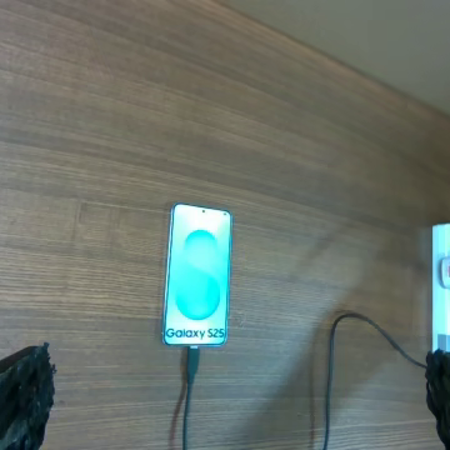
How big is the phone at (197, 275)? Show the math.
Actual span ≈ 14.6 cm
Edge pixels: (194, 345), (201, 206)
Apparent span = √((201 - 194)² + (345 - 206)²) = 139 px
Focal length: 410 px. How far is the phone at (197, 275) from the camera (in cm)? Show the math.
Distance = focal length · actual span / apparent span = 410 · 14.6 / 139 = 43.1 cm
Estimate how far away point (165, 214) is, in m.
0.43
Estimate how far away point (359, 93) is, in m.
0.62
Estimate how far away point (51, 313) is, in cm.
35.9
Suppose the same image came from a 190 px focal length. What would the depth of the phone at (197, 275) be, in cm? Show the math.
Distance = focal length · actual span / apparent span = 190 · 14.6 / 139 = 20.0 cm
